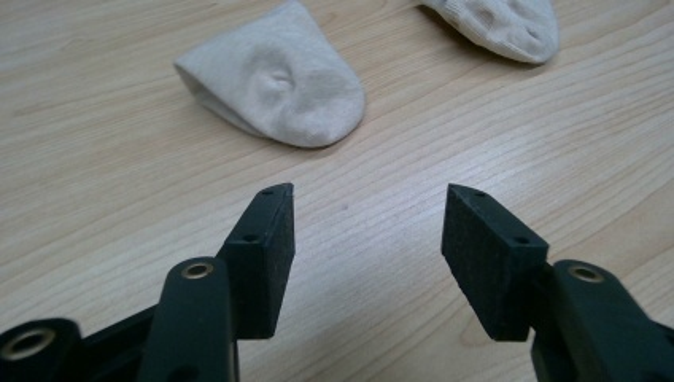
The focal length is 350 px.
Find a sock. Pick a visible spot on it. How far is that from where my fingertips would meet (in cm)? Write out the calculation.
Where the fingertips would meet: at (366, 214), depth ~ 11.4 cm
Sock: at (266, 75), depth ~ 18.3 cm
Forward = object depth - fingertip depth = 18.3 - 11.4 = 6.9 cm
Right of the fingertips ~ -4.7 cm
Down from the fingertips ~ -6.9 cm
Total distance = sqrt(forward**2 + right**2 + down**2) = sqrt(6.9**2 + (-4.7)**2 + (-6.9)**2) = 10.8 cm
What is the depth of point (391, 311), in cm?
13.9
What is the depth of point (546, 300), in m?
0.07
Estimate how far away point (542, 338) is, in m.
0.07
